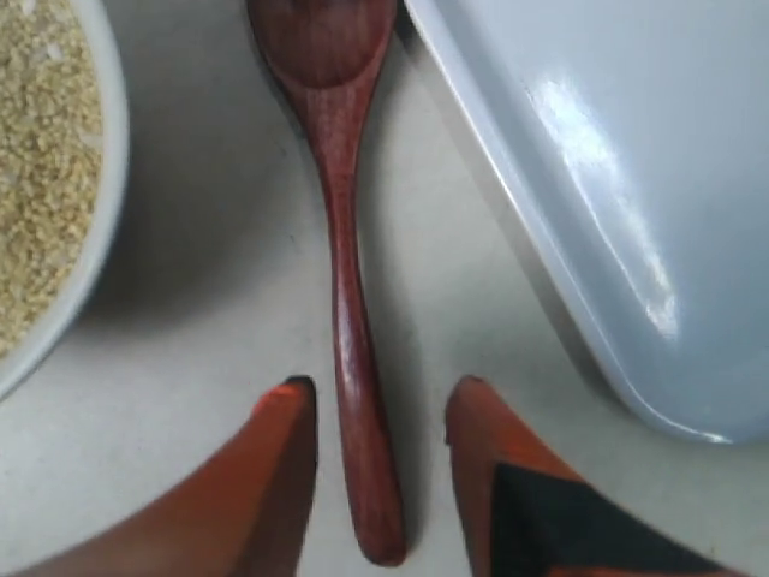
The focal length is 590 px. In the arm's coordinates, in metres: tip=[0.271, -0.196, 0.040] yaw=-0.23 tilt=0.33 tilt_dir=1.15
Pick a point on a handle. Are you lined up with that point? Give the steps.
Handle: at (367, 450)
Where the gripper would land: (380, 378)
Error right in the image ≈ -0.004 m
Error up in the image ≈ -0.018 m
Image right, in the arm's axes = (cos(yaw), sin(yaw)) = (cos(-0.23), sin(-0.23)) = (0.974, -0.228)
Image up, in the arm's axes = (-sin(yaw), cos(yaw)) = (0.228, 0.974)
Move = error right · image right + error up · image up = -0.004 · (0.974, -0.228) + (-0.018) · (0.228, 0.974) = (-0.008, -0.017) m
New position = tip + move = (0.271, -0.196) + (-0.008, -0.017) = (0.263, -0.213) m
Distance to move = √((-0.008)² + (-0.017)²) = 0.019 m
Lined up (within 0.02 m)? 0.019 < 0.02, so yes
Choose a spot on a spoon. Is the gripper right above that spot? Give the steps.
Spoon: at (321, 47)
Where the gripper would land: (380, 378)
Error right in the image ≈ -0.016 m
Error up in the image ≈ 0.086 m
Image right, in the arm's axes = (cos(yaw), sin(yaw)) = (cos(-0.23), sin(-0.23)) = (0.974, -0.228)
Image up, in the arm's axes = (-sin(yaw), cos(yaw)) = (0.228, 0.974)
Move = error right · image right + error up · image up = -0.016 · (0.974, -0.228) + 0.086 · (0.228, 0.974) = (0.004, 0.087) m
New position = tip + move = (0.271, -0.196) + (0.004, 0.087) = (0.275, -0.109) m
Distance to move = √(0.004² + 0.087²) = 0.087 m
Lined up (within 0.02 m)? 0.087 ≥ 0.02, so no
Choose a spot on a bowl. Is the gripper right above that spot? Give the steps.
Bowl: at (54, 321)
Where the gripper would land: (380, 378)
Error right in the image ≈ -0.063 m
Error up in the image ≈ 0.020 m
Image right, in the arm's axes = (cos(yaw), sin(yaw)) = (cos(-0.23), sin(-0.23)) = (0.974, -0.228)
Image up, in the arm's axes = (-sin(yaw), cos(yaw)) = (0.228, 0.974)
Move = error right · image right + error up · image up = -0.063 · (0.974, -0.228) + 0.020 · (0.228, 0.974) = (-0.057, 0.034) m
New position = tip + move = (0.271, -0.196) + (-0.057, 0.034) = (0.214, -0.162) m
Distance to move = √((-0.057)² + 0.034²) = 0.066 m
Lined up (within 0.02 m)? 0.066 ≥ 0.02, so no
